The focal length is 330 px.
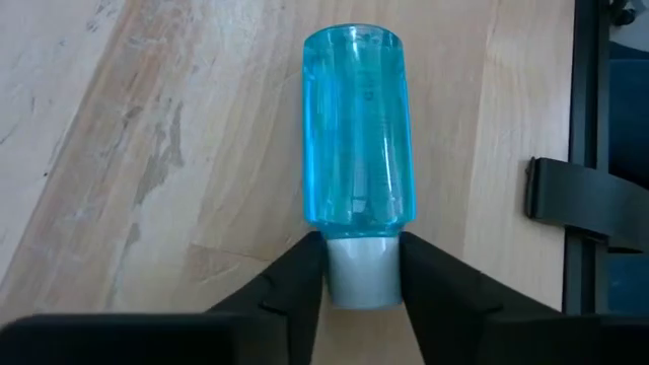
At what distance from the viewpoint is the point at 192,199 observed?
0.334 feet

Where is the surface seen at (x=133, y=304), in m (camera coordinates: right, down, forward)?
(-0.056, 0.034, 0.094)

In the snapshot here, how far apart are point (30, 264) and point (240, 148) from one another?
0.067 metres

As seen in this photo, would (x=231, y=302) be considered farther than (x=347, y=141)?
No

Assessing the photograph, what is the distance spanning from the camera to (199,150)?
10.5 centimetres

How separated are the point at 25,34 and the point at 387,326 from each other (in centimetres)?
14.6

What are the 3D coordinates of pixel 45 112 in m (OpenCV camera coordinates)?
(-0.085, -0.022, 0.098)

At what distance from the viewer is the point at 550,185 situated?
12.0cm

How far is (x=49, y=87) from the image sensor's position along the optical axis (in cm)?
9.9

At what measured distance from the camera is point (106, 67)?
0.103 meters

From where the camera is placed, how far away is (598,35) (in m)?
0.141

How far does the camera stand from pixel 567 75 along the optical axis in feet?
0.449

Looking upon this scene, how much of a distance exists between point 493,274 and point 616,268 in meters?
0.052

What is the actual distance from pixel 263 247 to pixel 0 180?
0.252 ft

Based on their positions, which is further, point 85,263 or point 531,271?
point 531,271

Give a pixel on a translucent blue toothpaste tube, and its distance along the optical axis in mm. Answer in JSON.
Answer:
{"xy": [357, 132], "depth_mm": 95}

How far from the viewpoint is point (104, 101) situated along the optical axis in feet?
0.333

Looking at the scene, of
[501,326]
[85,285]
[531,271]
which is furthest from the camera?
[531,271]
